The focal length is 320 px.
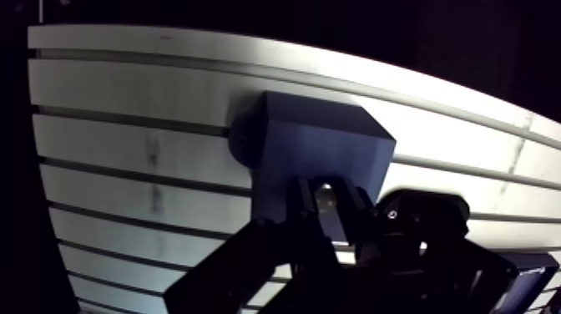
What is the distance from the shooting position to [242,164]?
0.241 meters

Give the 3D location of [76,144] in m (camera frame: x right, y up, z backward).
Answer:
(-0.167, 0.014, -0.242)

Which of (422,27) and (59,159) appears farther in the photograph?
(59,159)

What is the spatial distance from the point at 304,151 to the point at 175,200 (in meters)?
0.142

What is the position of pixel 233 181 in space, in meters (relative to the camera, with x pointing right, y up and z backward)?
(-0.029, -0.017, -0.261)

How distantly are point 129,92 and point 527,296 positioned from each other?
593mm

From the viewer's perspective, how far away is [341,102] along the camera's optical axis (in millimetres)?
235

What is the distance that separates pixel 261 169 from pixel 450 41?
0.184m

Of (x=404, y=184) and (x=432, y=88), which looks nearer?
(x=432, y=88)

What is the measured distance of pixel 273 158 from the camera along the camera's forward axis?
0.572 ft

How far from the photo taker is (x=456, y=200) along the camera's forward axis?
0.884 ft

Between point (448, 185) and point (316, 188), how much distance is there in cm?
17.1

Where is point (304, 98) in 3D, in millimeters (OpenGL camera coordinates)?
(26, 45, -227)

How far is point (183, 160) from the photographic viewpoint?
252 mm

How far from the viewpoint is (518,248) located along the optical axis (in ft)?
1.037

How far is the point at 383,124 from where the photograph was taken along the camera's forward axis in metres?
0.242

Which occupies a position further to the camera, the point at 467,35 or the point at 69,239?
the point at 69,239

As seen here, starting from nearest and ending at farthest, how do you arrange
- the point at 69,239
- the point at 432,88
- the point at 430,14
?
the point at 430,14 → the point at 432,88 → the point at 69,239

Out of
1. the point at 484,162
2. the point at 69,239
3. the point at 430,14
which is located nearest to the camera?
the point at 430,14

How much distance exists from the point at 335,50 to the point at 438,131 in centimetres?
11.4

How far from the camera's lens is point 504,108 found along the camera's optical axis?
0.773ft

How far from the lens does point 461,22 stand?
0.683ft

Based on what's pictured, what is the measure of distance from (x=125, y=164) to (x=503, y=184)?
36.9cm
